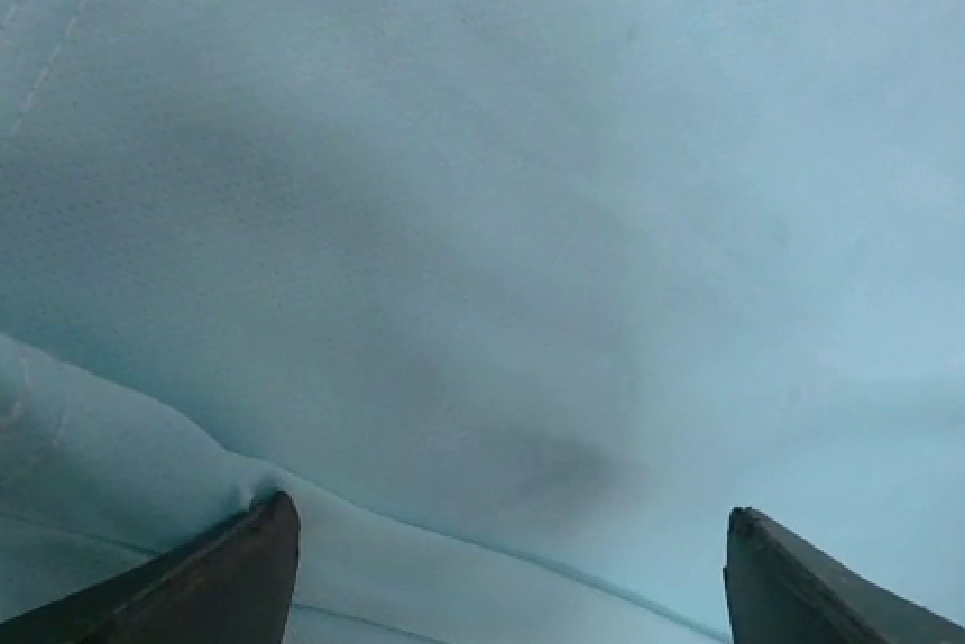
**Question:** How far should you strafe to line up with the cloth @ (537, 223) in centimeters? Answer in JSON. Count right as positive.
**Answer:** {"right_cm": 0.4}

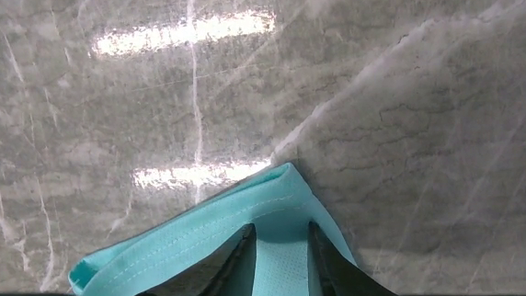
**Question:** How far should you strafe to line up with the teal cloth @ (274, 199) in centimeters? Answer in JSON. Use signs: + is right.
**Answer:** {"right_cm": -0.2}

